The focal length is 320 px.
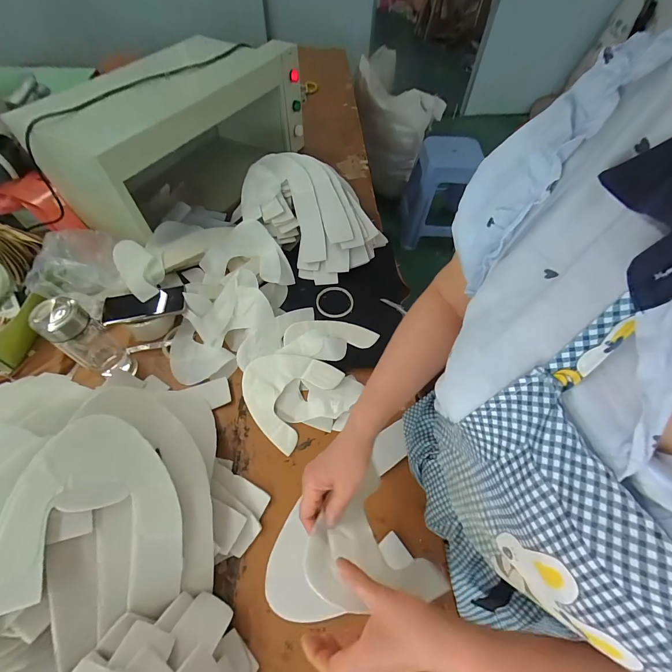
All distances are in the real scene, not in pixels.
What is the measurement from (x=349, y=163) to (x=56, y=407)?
99.0 centimetres

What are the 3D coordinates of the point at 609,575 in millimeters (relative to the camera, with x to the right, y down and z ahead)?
(142, 124, 168)

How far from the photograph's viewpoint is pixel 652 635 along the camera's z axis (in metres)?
0.158

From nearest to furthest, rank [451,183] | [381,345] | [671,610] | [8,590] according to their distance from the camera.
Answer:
[671,610] → [8,590] → [381,345] → [451,183]

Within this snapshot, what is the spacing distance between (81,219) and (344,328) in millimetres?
719

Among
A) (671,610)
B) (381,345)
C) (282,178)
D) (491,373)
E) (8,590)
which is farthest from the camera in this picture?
(282,178)

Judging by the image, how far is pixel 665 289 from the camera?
0.489ft

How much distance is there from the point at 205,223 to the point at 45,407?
584 mm

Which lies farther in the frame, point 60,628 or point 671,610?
point 60,628

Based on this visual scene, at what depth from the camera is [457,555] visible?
0.383 metres

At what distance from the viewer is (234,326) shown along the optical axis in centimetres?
68.7

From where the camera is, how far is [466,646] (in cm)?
29.2

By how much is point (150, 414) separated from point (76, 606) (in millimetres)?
233

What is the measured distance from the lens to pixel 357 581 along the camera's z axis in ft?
1.114

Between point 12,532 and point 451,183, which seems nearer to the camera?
point 12,532

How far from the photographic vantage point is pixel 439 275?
16.98 inches

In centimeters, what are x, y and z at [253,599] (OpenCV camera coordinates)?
(-12.0, 38.3, 47.0)

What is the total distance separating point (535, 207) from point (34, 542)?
1.919 ft

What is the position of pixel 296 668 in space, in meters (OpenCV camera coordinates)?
(-0.053, 0.441, 0.430)

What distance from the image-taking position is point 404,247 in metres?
1.776

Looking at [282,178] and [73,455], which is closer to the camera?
[73,455]

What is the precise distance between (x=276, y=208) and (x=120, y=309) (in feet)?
1.318

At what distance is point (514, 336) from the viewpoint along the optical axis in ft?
0.724
